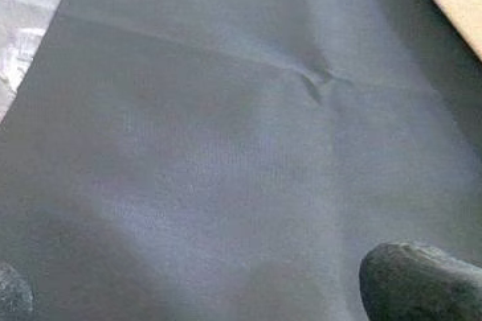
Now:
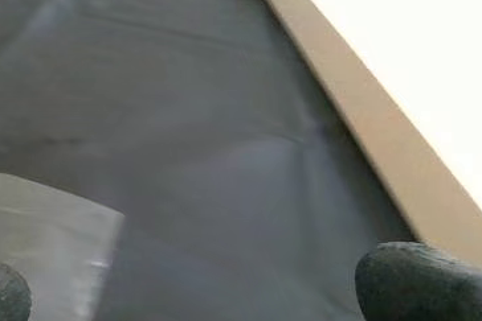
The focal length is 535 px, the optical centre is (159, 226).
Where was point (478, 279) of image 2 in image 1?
on the gripper
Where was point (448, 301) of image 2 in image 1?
on the gripper
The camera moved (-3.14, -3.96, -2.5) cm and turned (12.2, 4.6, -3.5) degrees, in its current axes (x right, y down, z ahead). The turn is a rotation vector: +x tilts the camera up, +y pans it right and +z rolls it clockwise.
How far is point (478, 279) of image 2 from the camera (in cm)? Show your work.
Match in image 1: it moves with the camera, so can't triangulate
Depth ≈ 7.5 cm
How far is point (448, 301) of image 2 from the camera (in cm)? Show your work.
Match in image 1: it moves with the camera, so can't triangulate
Depth ≈ 7.5 cm
